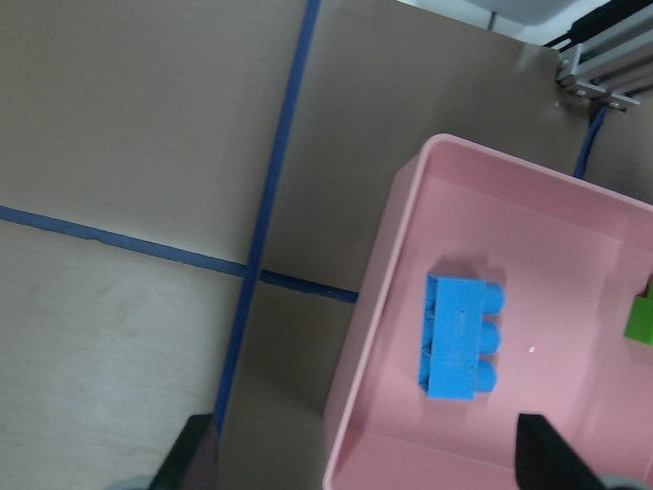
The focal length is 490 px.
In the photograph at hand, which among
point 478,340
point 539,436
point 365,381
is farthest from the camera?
point 365,381

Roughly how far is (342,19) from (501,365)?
0.31 meters

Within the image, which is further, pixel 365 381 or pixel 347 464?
pixel 365 381

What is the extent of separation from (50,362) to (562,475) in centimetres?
38.3

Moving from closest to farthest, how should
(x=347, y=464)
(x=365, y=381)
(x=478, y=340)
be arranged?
(x=347, y=464) < (x=478, y=340) < (x=365, y=381)

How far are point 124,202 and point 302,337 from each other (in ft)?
0.57

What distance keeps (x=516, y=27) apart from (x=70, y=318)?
17.55 inches

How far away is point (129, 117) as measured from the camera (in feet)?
1.24

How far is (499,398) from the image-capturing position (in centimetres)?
42.0

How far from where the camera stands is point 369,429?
1.348 ft

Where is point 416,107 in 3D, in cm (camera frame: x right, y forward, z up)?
(7.2, 39.6, 11.1)

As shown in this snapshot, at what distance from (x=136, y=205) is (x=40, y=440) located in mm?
201

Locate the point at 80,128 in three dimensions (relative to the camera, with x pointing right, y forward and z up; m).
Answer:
(-0.187, 0.374, 0.088)

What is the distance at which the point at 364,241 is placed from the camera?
0.40m

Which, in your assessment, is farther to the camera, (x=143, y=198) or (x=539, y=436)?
(x=143, y=198)

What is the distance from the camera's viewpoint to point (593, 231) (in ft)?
1.36

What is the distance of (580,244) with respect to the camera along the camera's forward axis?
1.360 ft

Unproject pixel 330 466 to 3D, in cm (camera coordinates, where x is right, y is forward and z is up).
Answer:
(0.2, 31.7, -14.3)

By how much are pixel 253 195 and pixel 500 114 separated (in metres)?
0.21

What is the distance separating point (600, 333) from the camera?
0.42 metres

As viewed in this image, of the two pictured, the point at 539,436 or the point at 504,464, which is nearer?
the point at 539,436

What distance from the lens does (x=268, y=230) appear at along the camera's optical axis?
1.287ft

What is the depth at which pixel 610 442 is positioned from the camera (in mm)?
431
